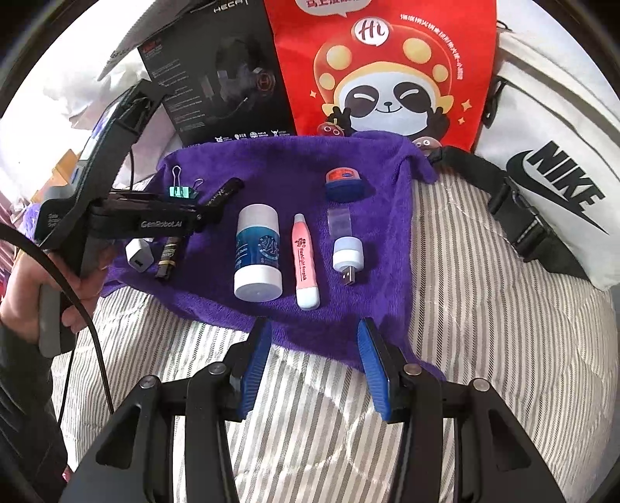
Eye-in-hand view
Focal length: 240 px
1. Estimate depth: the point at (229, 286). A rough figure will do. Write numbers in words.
eight inches
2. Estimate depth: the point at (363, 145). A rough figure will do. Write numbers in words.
nine inches
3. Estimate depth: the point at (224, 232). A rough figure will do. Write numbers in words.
nine inches
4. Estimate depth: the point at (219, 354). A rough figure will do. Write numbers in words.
seven inches
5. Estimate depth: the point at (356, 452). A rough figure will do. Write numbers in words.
five inches
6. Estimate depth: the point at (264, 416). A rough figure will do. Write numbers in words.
six inches
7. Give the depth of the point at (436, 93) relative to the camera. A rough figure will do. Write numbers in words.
seven inches
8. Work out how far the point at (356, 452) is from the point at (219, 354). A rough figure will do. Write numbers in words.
five inches
